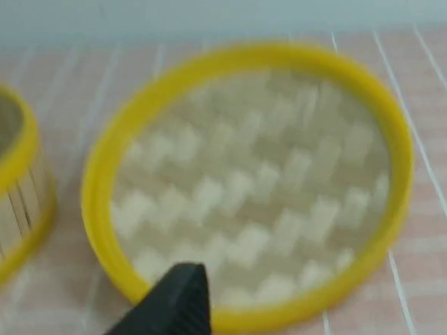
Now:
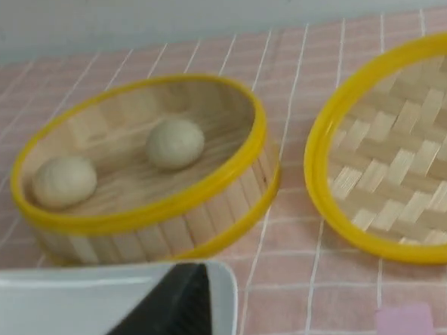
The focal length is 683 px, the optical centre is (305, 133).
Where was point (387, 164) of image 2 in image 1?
[188, 193]
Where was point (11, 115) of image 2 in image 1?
out of view
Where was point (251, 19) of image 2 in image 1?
[52, 33]
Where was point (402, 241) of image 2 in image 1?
hidden
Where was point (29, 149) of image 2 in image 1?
out of view
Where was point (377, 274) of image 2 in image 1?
out of view
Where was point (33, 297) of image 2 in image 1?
out of view
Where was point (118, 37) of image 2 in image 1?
out of view
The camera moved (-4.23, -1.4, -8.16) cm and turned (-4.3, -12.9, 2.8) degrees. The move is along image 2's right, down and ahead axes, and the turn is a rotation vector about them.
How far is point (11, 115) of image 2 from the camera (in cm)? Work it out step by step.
In image 1: out of view, so can't triangulate
Estimated depth ~ 82.0 cm
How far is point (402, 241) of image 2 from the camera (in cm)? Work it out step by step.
In image 1: hidden, so can't triangulate
Estimated depth ~ 50.8 cm
